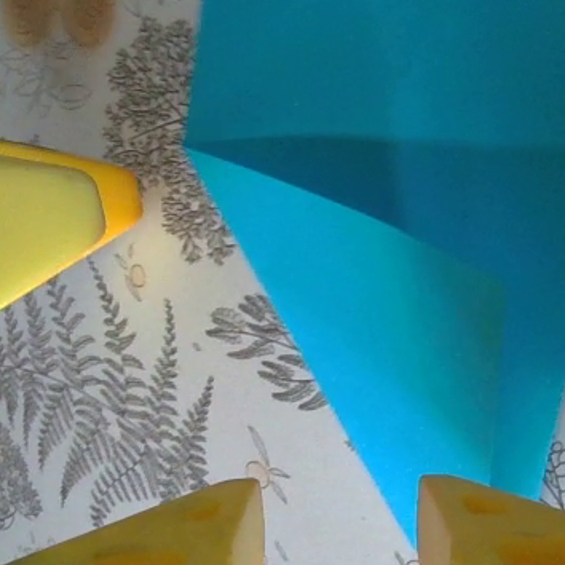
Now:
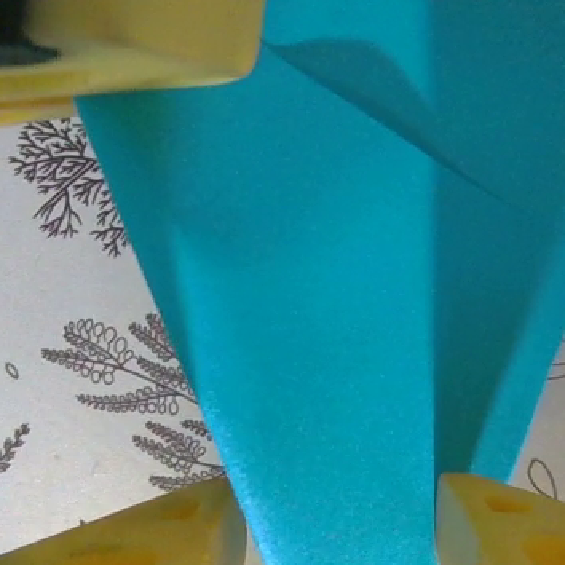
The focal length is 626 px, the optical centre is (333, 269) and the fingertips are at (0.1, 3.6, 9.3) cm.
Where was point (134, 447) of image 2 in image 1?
[260, 378]
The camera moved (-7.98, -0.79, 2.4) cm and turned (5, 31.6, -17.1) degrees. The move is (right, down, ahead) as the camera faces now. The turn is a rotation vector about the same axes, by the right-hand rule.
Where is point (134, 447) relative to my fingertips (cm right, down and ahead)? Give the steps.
In image 1: (260, 378)
Lens distortion: small
With the camera's turn undone = (260, 378) rotated by (-5, -31.6, 17.1) degrees = (-215, 378)
Parallax in x = -215 - 134 = -349 px
Pixels from centre = -215 - 333 = -548 px
Depth = (focal length * move right - pixels from centre * move ahead) / parallax = (626 * (-7.98) - (-548) * 2.4) / (-349) = (-4995.48 - (-1315.2)) / (-349) = -3680.28 / (-349) = 10.5 cm
Right of the camera = (x - centre x) * depth / focal length = (134 - 333) * 10.5 / 626 = -3.3 cm
Down from the camera = (y - centre y) * depth / focal length = (447 - 269) * 10.5 / 626 = 3.0 cm
From the fingertips = (right, down, depth) - fingertips = (-3.3, 3.0, 10.5) - (0.1, 3.6, 9.3) = (-3.4, -0.6, 1.2) cm
Would the fingertips close on that exact spot? maybe
